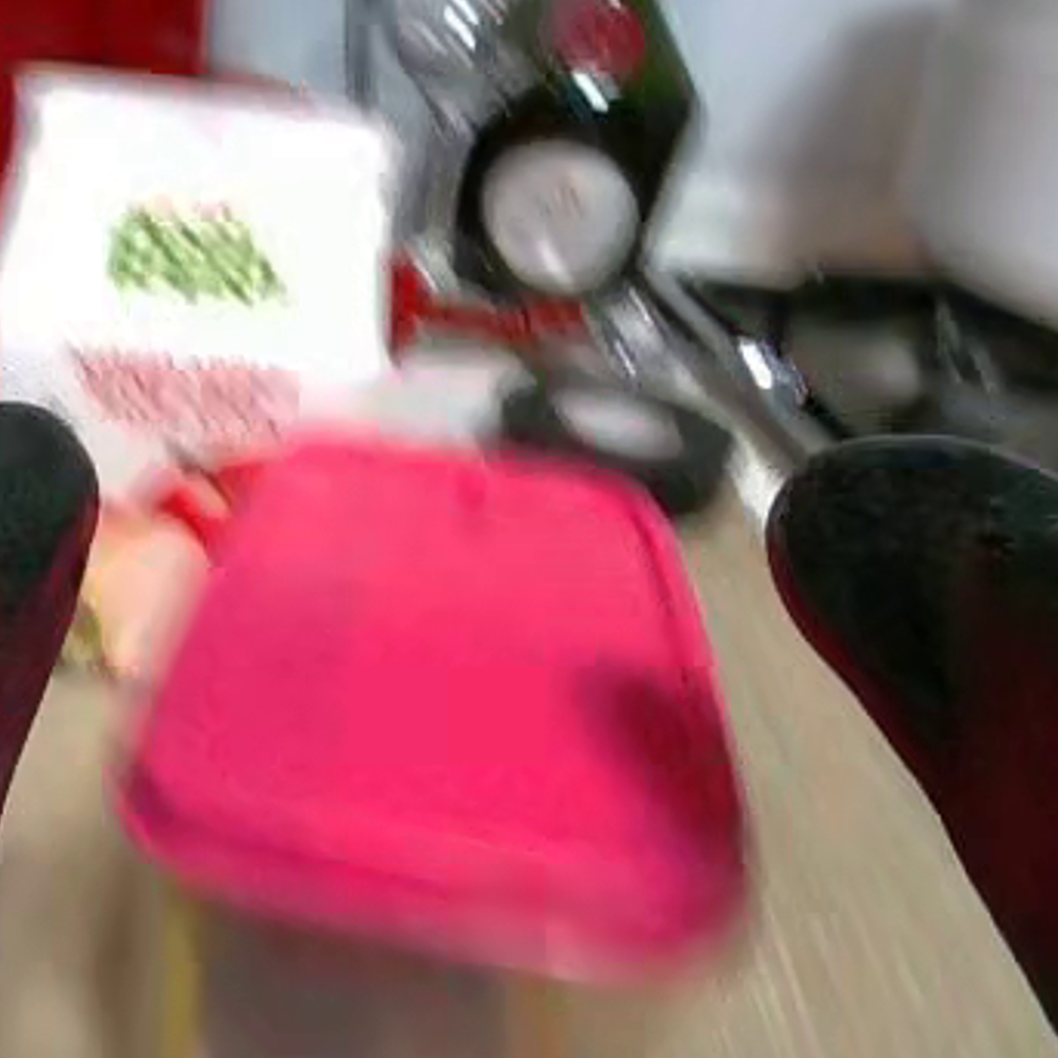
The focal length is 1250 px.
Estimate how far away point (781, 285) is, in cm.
52.8
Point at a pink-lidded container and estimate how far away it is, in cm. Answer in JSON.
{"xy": [433, 788], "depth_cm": 11.1}
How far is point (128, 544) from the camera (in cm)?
21.3
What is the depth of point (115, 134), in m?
0.22
